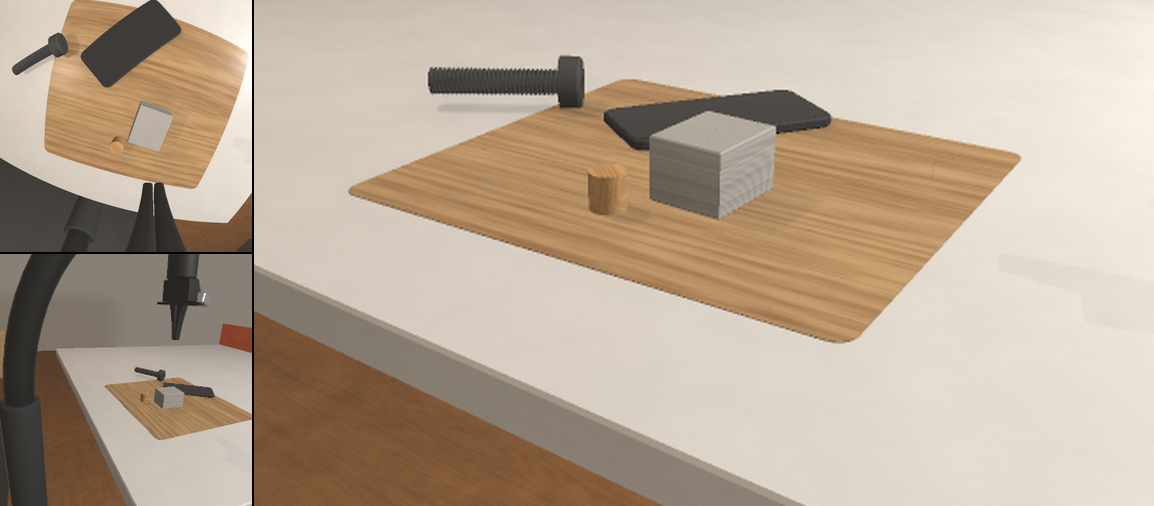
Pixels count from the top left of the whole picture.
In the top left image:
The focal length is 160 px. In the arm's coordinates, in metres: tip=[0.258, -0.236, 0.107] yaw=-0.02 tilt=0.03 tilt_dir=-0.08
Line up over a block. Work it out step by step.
Block: at (149, 126)
Where the gripper would land: (147, 127)
Offset right in the image ≈ 0.003 m
Offset up in the image ≈ 0.000 m
Image right, in the arm's axes = (cos(yaw), sin(yaw)) = (cos(-0.02), sin(-0.02)) = (1.000, -0.020)
Image up, in the arm's axes = (-sin(yaw), cos(yaw)) = (0.020, 1.000)
Move = offset right × image right + offset up × image up = 0.003 × (1.000, -0.020) + 0.000 × (0.020, 1.000) = (0.003, 0.000) m
Goal = tip + move = (0.258, -0.236) + (0.003, 0.000) = (0.261, -0.236) m
Distance to move = √(0.003² + 0.000²) = 0.003 m
Lined up already (within 0.02 m)? 0.003 < 0.02, so yes
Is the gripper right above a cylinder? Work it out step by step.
Cylinder: at (117, 145)
Where the gripper would land: (147, 127)
Offset right in the image ≈ -0.047 m
Offset up in the image ≈ -0.036 m
Image right, in the arm's axes = (cos(yaw), sin(yaw)) = (cos(-0.02), sin(-0.02)) = (1.000, -0.020)
Image up, in the arm's axes = (-sin(yaw), cos(yaw)) = (0.020, 1.000)
Move = offset right × image right + offset up × image up = -0.047 × (1.000, -0.020) + (-0.036) × (0.020, 1.000) = (-0.048, -0.035) m
Goal = tip + move = (0.258, -0.236) + (-0.048, -0.035) = (0.210, -0.271) m
Distance to move = √((-0.048)² + (-0.035)²) = 0.059 m
Lined up (within 0.02 m)? 0.059 ≥ 0.02, so no
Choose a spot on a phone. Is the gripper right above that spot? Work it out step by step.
Phone: at (130, 42)
Where the gripper would land: (147, 127)
Offset right in the image ≈ -0.025 m
Offset up in the image ≈ 0.122 m
Image right, in the arm's axes = (cos(yaw), sin(yaw)) = (cos(-0.02), sin(-0.02)) = (1.000, -0.020)
Image up, in the arm's axes = (-sin(yaw), cos(yaw)) = (0.020, 1.000)
Move = offset right × image right + offset up × image up = -0.025 × (1.000, -0.020) + 0.122 × (0.020, 1.000) = (-0.023, 0.122) m
Goal = tip + move = (0.258, -0.236) + (-0.023, 0.122) = (0.235, -0.114) m
Distance to move = √((-0.023)² + 0.122²) = 0.124 m
Lined up (within 0.02 m)? 0.124 ≥ 0.02, so no
